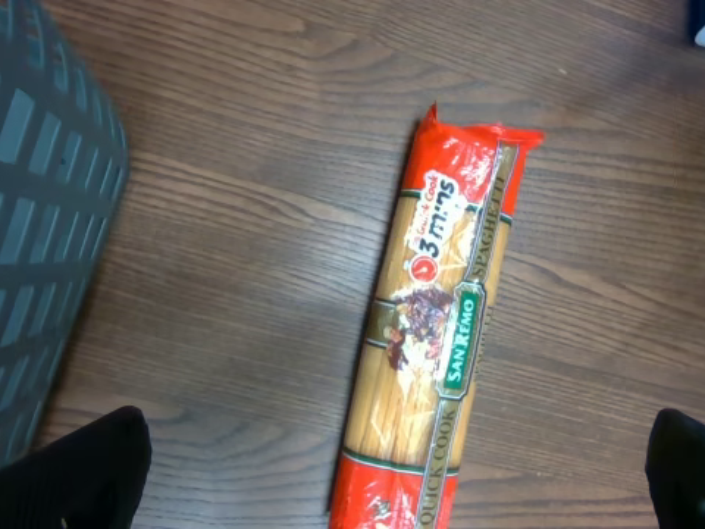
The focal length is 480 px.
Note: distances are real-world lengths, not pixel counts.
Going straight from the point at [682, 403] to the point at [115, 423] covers 43 centimeters.
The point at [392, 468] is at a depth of 31 centimeters.
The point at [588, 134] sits 36 centimeters from the camera.
